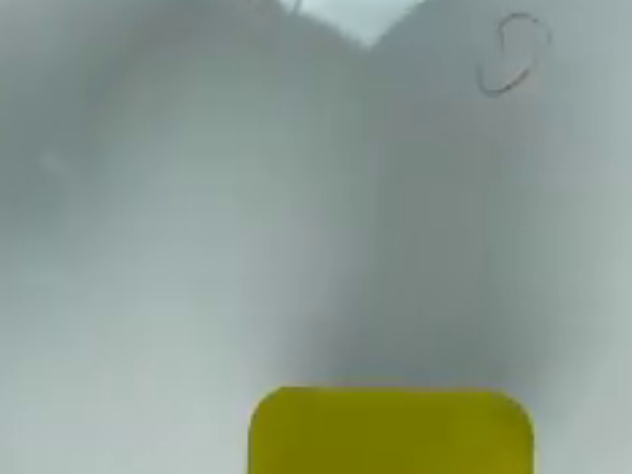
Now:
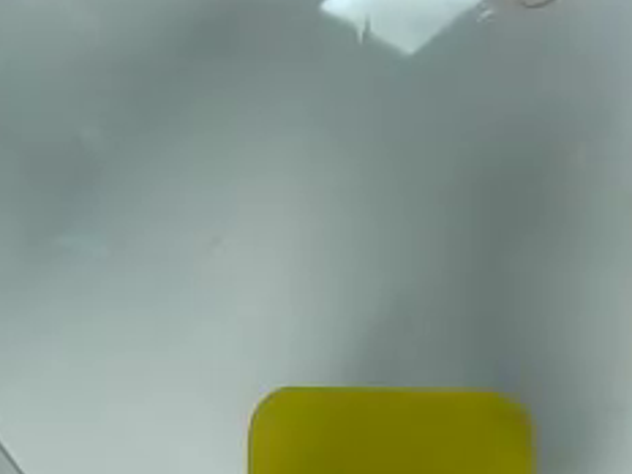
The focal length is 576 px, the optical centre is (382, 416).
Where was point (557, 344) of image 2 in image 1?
hidden
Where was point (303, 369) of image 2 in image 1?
hidden
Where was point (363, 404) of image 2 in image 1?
moved
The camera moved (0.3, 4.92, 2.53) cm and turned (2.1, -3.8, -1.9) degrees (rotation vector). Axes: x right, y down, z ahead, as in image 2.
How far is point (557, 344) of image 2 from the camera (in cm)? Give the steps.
Match in image 1: hidden, so can't triangulate
Depth ≈ 19.4 cm
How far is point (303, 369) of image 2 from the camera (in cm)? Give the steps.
Match in image 1: hidden, so can't triangulate
Depth ≈ 19.7 cm
